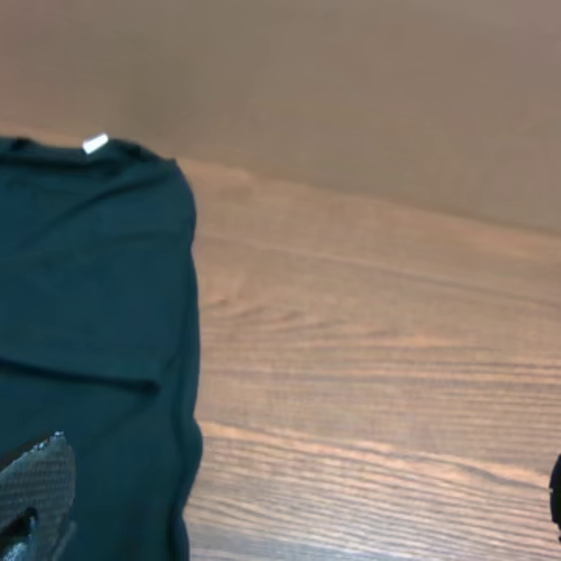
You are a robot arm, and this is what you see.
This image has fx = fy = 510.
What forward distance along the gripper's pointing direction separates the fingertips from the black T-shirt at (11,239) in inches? 11.7 in
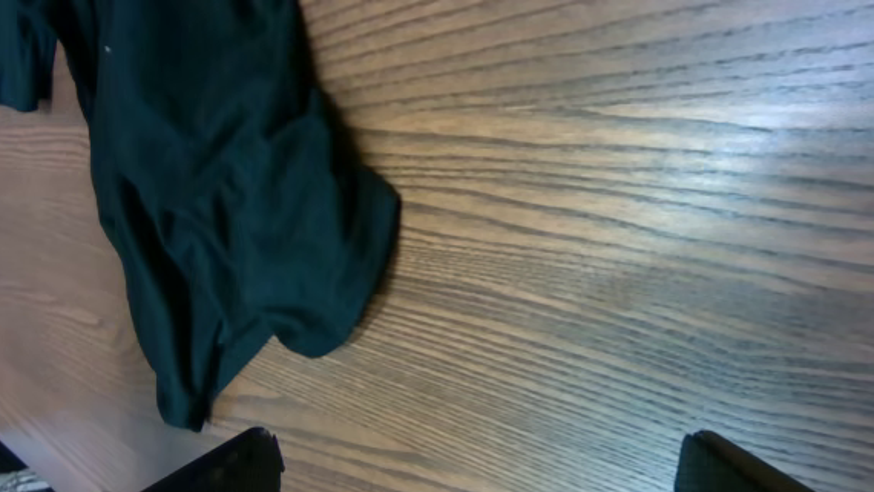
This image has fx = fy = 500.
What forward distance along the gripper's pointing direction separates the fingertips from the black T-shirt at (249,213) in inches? 6.9 in
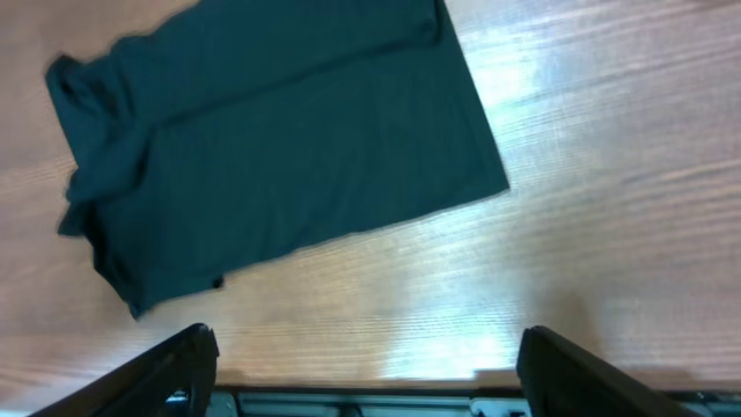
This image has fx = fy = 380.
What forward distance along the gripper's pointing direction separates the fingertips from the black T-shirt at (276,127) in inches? 15.0 in
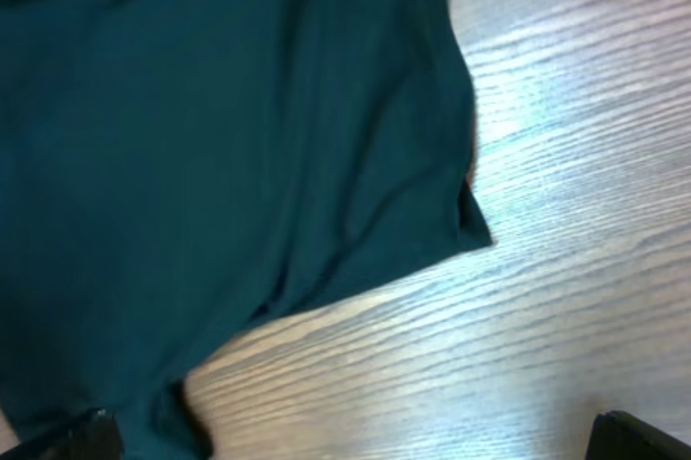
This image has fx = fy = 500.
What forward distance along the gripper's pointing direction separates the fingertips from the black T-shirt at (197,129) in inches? 14.4 in
